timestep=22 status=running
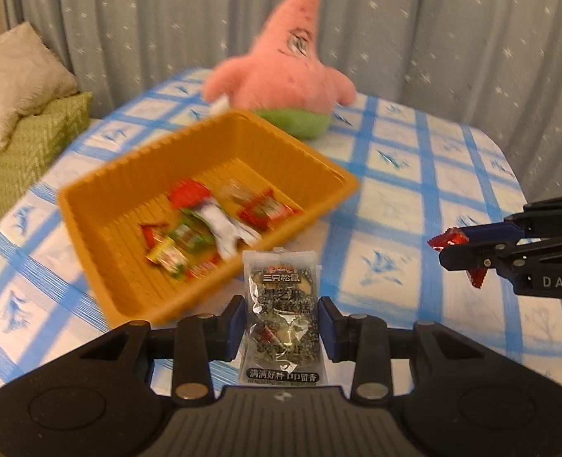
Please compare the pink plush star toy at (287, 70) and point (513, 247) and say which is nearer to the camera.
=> Point (513, 247).
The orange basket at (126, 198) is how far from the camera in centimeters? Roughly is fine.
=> 34 centimetres.
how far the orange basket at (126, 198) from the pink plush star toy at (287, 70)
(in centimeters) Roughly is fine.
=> 27 centimetres.
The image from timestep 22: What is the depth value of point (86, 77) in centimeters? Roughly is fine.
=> 90 centimetres.
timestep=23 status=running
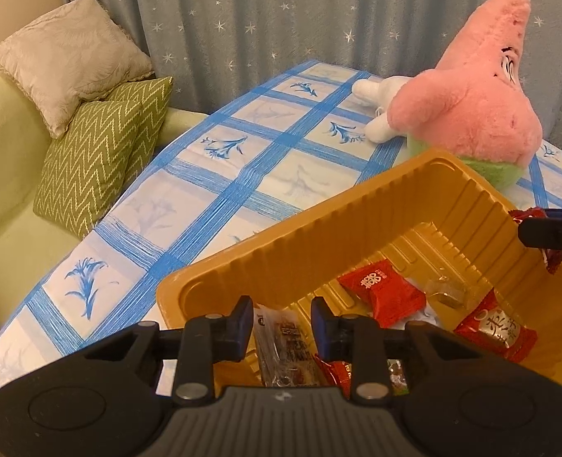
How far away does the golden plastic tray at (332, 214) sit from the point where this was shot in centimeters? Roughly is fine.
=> 21 centimetres.
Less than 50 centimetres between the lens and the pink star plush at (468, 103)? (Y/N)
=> Y.
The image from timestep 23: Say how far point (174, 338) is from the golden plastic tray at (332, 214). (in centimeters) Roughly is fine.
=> 15 centimetres.
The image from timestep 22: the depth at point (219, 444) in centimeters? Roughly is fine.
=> 5 centimetres.
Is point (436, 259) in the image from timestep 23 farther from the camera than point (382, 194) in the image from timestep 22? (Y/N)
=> N.
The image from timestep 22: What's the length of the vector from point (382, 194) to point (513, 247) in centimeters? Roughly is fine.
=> 26 centimetres.
